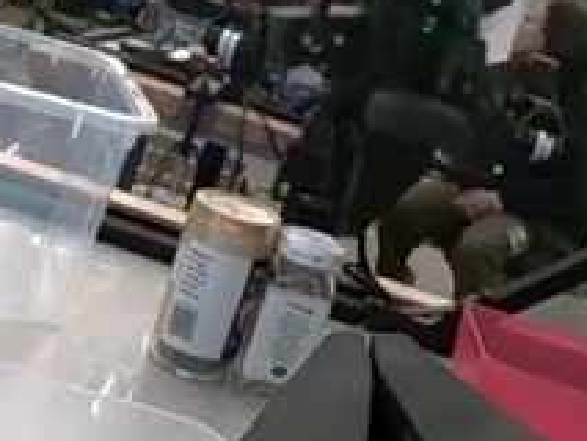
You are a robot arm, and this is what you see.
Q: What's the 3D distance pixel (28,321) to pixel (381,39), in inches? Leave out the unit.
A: 11
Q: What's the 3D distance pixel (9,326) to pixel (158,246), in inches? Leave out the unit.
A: 9
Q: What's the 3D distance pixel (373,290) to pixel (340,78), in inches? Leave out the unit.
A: 12
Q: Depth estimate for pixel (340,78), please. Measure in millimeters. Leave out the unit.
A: 553
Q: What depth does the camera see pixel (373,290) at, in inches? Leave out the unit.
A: 32
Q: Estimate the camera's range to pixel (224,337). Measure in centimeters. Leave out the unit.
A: 58
